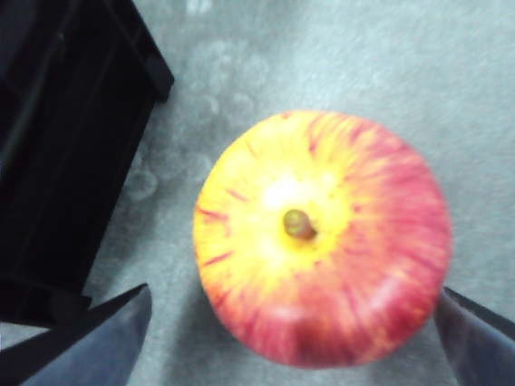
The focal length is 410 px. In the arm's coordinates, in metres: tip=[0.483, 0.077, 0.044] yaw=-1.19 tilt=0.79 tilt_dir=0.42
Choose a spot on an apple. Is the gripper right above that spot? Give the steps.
Apple: at (323, 237)
Where the gripper would land: (297, 295)
Gap right in the image ≈ 0.008 m
Gap up in the image ≈ 0.006 m
Image right, in the arm's axes = (cos(yaw), sin(yaw)) = (cos(-1.19), sin(-1.19)) = (0.372, -0.928)
Image up, in the arm's axes = (-sin(yaw), cos(yaw)) = (0.928, 0.372)
Move = gap right · image right + gap up · image up = 0.008 · (0.372, -0.928) + 0.006 · (0.928, 0.372) = (0.009, -0.005) m
Target = tip + move = (0.483, 0.077) + (0.009, -0.005) = (0.492, 0.072) m
Distance to move = √(0.009² + (-0.005)²) = 0.010 m
Lined up (within 0.02 m)? 0.010 < 0.02, so yes
